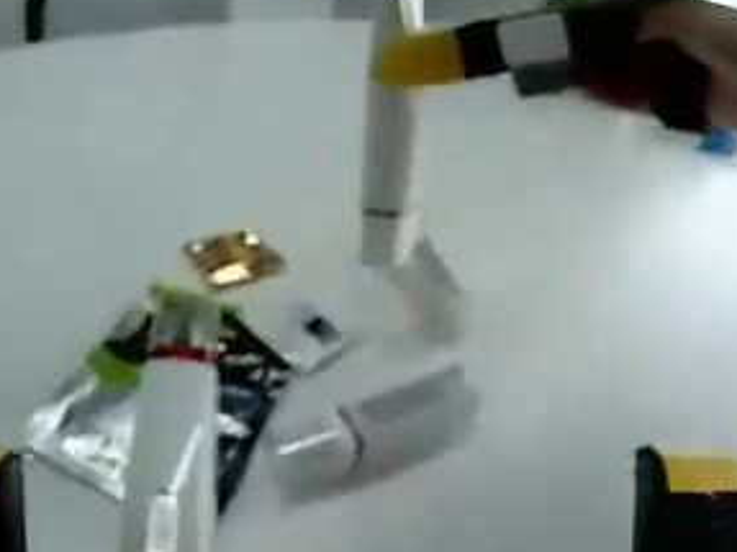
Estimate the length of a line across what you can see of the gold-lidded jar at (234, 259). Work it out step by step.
Real size ~ 6.4 cm
Edges: (195, 269), (275, 249)
Size in the image = sqrt((275 - 195)**2 + (269 - 249)**2) = 82 px
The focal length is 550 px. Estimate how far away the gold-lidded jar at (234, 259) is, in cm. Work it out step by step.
Depth = focal length * real size / size in the image = 550 * 6.4 / 82 = 42.9 cm
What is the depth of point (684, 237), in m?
0.506
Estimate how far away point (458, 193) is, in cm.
53.6
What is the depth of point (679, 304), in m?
0.402
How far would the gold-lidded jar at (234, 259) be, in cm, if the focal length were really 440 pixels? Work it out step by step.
Depth = focal length * real size / size in the image = 440 * 6.4 / 82 = 34.3 cm
